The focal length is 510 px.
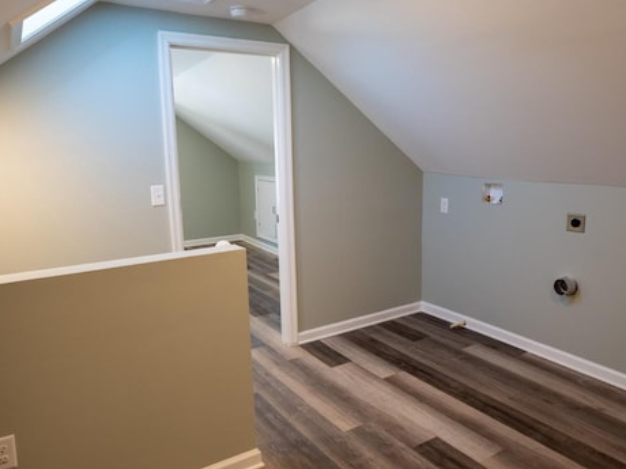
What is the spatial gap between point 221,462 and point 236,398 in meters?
0.27

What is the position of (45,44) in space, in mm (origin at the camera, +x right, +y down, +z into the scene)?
(-1296, -925, 2541)

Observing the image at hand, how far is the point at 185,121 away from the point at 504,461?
533cm

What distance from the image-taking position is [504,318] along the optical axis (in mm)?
3431

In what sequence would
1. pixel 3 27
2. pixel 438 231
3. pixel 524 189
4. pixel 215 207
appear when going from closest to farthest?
pixel 3 27, pixel 524 189, pixel 438 231, pixel 215 207

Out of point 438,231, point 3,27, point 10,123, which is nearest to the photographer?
point 3,27

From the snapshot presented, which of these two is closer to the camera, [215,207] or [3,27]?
[3,27]

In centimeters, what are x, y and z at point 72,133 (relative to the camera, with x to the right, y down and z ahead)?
(-123, -52, 267)

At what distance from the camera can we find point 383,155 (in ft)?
12.1

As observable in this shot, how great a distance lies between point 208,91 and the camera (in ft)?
15.9

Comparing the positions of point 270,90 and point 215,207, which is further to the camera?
point 215,207

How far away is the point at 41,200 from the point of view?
8.68 ft

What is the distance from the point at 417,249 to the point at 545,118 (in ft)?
5.51

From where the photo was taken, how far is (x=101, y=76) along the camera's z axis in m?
2.70

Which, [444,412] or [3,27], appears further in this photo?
[444,412]

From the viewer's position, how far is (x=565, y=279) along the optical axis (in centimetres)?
299

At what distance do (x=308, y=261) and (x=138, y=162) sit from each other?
50.4 inches

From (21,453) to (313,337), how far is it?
6.98ft

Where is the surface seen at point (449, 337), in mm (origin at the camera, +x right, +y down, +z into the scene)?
(963, 727, 3545)

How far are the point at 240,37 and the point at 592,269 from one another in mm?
2462

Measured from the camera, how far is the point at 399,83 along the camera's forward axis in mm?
2941

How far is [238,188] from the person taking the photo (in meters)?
6.82

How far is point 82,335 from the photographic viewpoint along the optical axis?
69.2 inches
